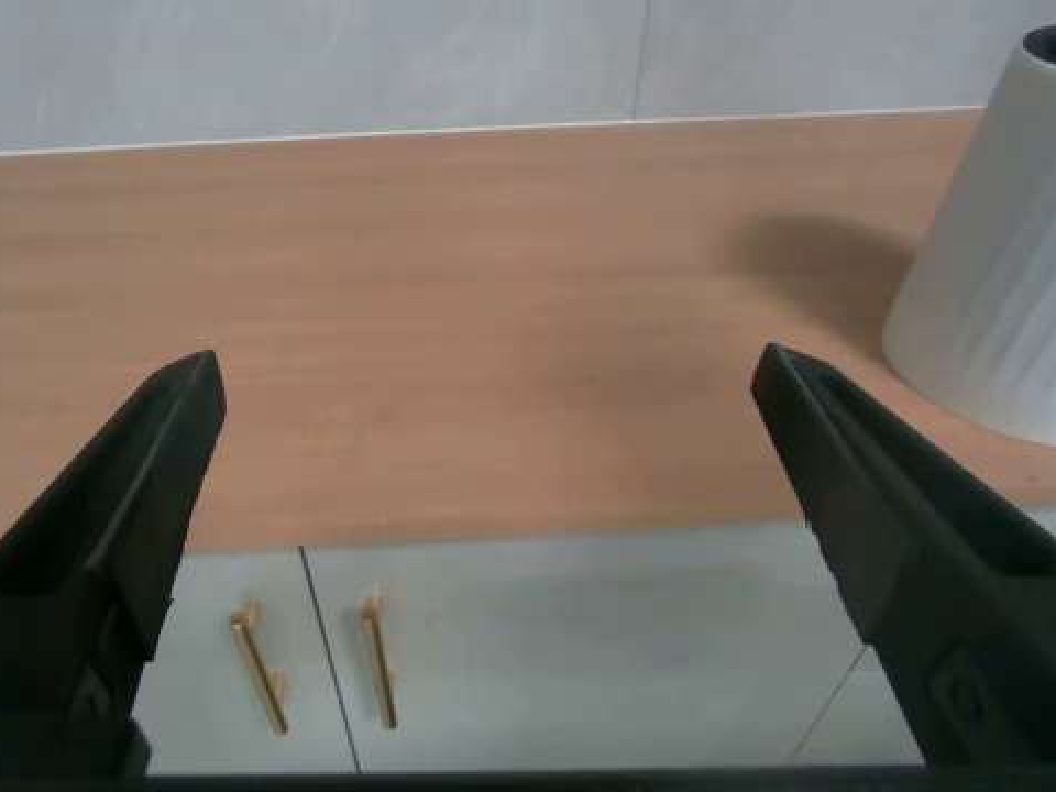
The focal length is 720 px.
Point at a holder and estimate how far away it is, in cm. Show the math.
Location: (1037, 221)
Opposite edges: (1014, 51), (1014, 436)
Apparent size = 436 - 51 = 385 px
Actual size: about 22.1 cm
Distance from the camera = focal length * actual size / apparent size = 720 * 22.1 / 385 = 41.3 cm
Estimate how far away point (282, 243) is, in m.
0.66
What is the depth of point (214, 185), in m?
0.76
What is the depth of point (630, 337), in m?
0.53
